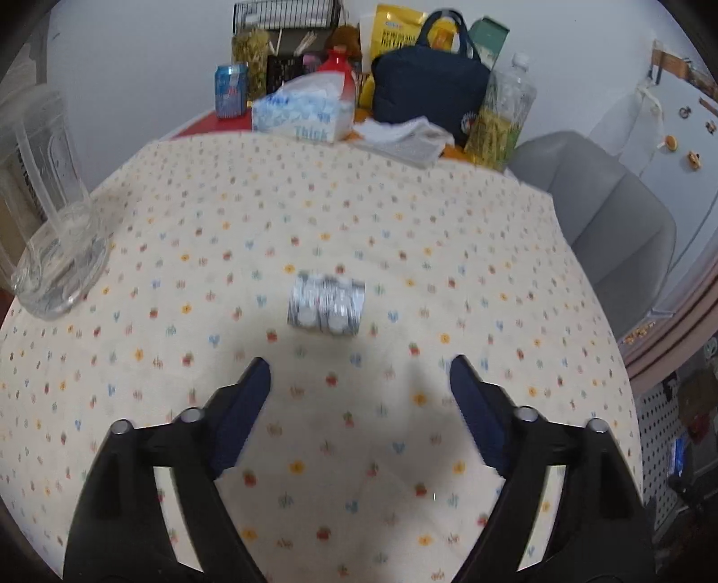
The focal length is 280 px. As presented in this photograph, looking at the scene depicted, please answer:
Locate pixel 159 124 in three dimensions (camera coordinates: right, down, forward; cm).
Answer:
(-71.6, -58.4, 66.5)

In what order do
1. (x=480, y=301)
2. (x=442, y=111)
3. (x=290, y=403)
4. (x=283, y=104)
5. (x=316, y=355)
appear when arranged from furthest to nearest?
(x=442, y=111), (x=283, y=104), (x=480, y=301), (x=316, y=355), (x=290, y=403)

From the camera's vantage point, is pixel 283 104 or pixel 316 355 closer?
pixel 316 355

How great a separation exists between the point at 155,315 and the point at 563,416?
0.30 m

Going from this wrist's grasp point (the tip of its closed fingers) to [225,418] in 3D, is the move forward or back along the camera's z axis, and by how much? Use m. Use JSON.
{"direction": "back", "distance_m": 0.061}

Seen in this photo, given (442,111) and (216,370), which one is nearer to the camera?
(216,370)

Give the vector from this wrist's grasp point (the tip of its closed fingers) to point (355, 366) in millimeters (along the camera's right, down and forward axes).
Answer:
(-2, 12, 28)

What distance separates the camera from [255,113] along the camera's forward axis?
32.8cm

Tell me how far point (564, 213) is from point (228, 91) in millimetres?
744

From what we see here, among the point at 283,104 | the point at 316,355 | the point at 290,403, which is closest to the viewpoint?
the point at 290,403

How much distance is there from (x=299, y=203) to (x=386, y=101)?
1.084 ft

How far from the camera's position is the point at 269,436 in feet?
0.40

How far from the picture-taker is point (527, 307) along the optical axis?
21.4 cm

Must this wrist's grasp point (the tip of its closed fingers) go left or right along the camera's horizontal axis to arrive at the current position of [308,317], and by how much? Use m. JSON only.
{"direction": "left", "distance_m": 0.029}

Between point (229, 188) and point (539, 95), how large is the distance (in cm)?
95.7

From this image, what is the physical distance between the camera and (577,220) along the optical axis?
0.47 meters

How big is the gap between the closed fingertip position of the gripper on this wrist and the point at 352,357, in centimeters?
3.2

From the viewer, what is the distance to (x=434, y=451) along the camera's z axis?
13.0 centimetres

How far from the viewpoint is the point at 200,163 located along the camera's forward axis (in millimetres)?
288

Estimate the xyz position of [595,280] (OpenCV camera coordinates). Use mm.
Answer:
(512, -16, 431)

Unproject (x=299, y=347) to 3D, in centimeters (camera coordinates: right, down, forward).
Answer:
(-3.5, 3.6, 16.0)

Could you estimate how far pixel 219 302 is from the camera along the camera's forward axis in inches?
6.69

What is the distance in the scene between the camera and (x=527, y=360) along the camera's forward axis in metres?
0.18

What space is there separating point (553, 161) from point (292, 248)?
61.6 centimetres

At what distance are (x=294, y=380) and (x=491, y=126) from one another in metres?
0.47

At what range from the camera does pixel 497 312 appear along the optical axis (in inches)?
8.02

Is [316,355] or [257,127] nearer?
[316,355]
